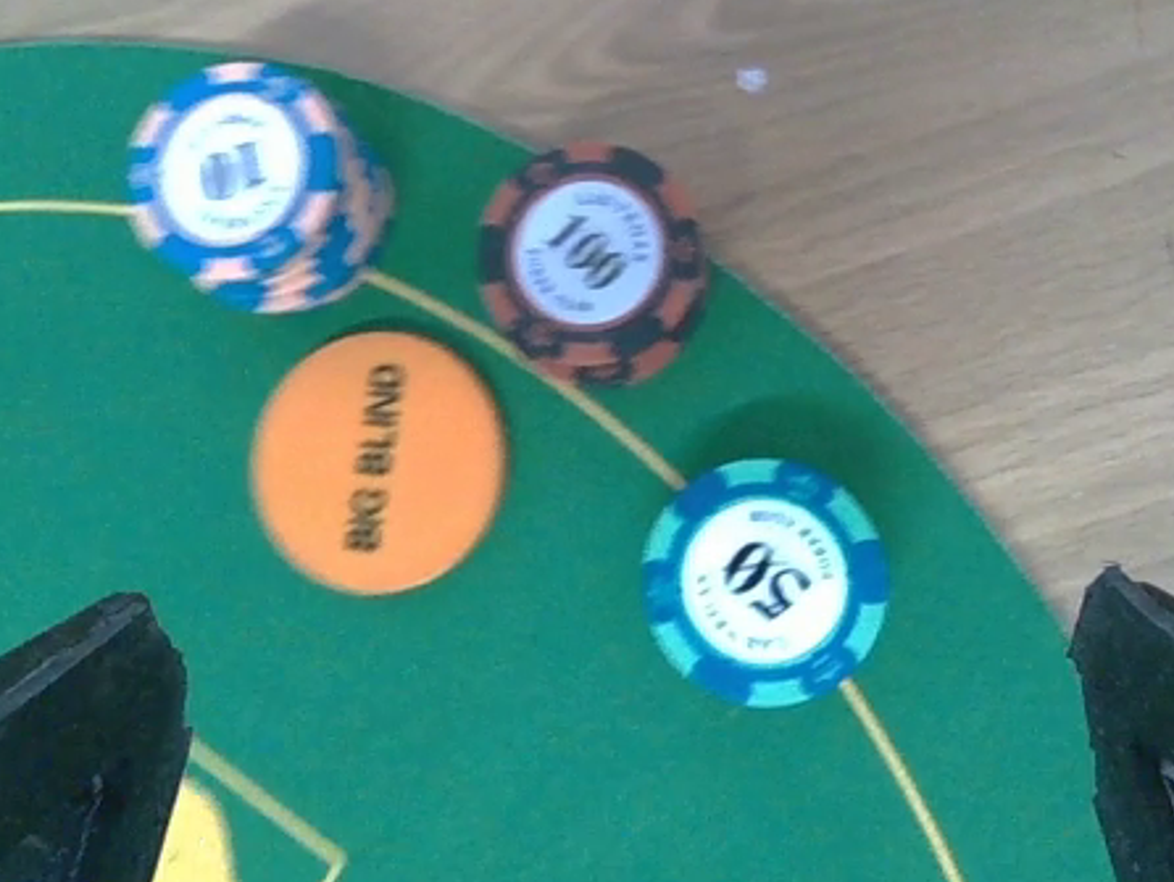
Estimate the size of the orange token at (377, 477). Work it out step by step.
Real span ≈ 4.8 cm
Edges: (377, 333), (377, 593)
Span in the image = 593 - 333 = 260 px
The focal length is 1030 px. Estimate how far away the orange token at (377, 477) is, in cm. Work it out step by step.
Distance from the camera = focal length * real span / span in the image = 1030 * 4.8 / 260 = 19.0 cm
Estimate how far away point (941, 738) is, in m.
0.17
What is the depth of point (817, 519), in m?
0.17
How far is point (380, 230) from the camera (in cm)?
19.8
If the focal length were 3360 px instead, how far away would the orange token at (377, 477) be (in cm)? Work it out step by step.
Distance from the camera = focal length * real span / span in the image = 3360 * 4.8 / 260 = 62.0 cm
